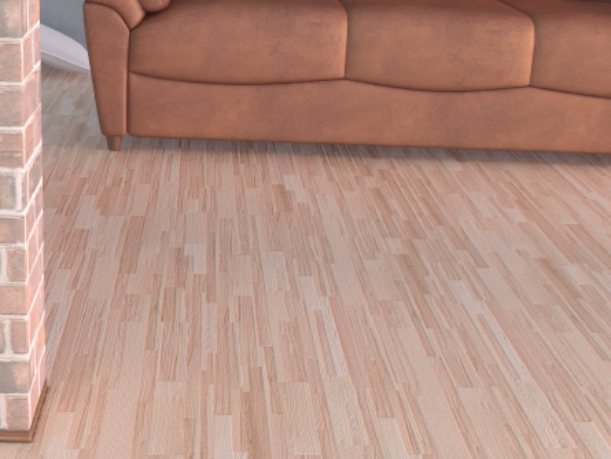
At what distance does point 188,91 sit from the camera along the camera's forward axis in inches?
142

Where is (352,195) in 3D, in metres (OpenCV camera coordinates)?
(0.13, -0.09, 3.32)

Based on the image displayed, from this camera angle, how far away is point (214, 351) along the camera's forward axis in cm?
221

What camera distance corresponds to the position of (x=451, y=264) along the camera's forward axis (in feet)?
9.14

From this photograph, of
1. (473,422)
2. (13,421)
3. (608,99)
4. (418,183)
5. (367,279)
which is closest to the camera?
(13,421)

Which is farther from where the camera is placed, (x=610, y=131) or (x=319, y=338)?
(x=610, y=131)

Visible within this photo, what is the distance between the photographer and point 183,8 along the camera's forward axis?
11.7 ft

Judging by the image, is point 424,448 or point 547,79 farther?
point 547,79

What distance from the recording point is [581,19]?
369 cm

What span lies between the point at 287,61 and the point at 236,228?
805mm

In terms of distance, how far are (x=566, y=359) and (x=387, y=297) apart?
1.41 feet

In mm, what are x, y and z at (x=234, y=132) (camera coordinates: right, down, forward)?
(-214, -289, 3660)

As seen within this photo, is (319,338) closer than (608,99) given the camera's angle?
Yes

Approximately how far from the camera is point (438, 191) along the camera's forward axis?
3417 mm

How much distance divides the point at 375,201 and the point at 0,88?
1724mm

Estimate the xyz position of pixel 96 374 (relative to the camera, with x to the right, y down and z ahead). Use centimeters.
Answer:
(-36, 25, 208)

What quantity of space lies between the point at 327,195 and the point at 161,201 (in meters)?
0.46

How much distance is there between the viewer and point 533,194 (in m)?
3.45

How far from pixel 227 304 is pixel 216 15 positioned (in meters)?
1.35

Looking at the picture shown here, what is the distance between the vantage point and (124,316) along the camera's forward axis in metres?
2.35

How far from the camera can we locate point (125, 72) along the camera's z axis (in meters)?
3.59

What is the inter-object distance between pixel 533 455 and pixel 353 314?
0.64 meters

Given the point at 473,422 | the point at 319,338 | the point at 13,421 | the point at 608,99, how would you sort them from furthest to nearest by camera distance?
1. the point at 608,99
2. the point at 319,338
3. the point at 473,422
4. the point at 13,421
